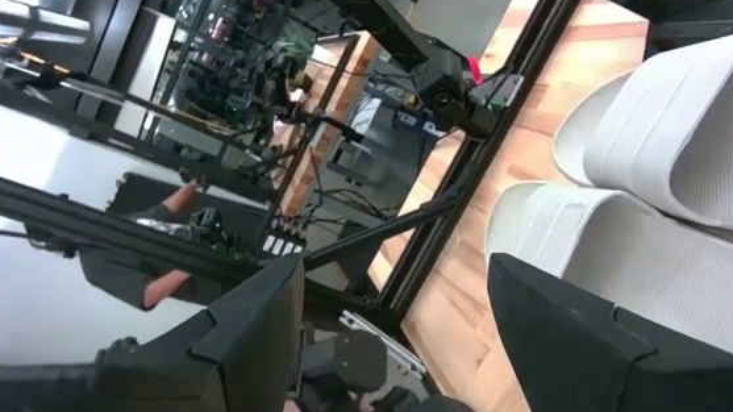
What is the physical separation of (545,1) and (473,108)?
0.224 metres

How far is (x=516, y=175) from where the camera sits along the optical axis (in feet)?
2.021

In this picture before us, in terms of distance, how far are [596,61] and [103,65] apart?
5.183 metres

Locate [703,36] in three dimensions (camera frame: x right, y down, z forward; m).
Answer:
(0.312, -0.157, 0.389)

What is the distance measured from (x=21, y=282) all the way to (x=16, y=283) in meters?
0.042

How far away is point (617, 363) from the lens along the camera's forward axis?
61mm

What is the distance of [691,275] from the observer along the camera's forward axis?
8.79 inches

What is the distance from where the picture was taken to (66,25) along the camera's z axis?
315.5 cm

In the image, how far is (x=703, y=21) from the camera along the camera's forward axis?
39.0cm

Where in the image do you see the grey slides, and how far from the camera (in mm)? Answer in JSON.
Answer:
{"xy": [684, 161], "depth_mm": 215}

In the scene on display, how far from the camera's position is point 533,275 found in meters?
0.090

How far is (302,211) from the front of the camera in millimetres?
1782

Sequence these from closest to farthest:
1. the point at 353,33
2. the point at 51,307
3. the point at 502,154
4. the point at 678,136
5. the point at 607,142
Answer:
1. the point at 678,136
2. the point at 607,142
3. the point at 502,154
4. the point at 353,33
5. the point at 51,307

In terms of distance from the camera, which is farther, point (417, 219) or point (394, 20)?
point (417, 219)

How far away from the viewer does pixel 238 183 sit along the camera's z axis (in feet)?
6.258

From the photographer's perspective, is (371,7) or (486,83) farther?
(486,83)

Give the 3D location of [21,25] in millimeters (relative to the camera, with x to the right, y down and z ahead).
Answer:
(-2102, -1099, 2555)

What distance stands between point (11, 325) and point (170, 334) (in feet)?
15.381
